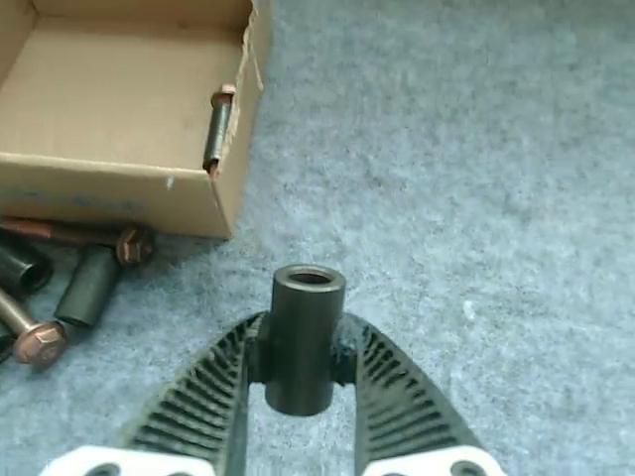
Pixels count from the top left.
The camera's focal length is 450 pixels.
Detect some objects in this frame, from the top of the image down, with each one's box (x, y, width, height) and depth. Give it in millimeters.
- cardboard box: [0, 0, 270, 238]; 257 mm
- copper hex bolt: [211, 83, 25, 24]; 240 mm
- copper hex bolt: [0, 217, 154, 49]; 205 mm
- copper hex bolt: [0, 290, 67, 80]; 185 mm

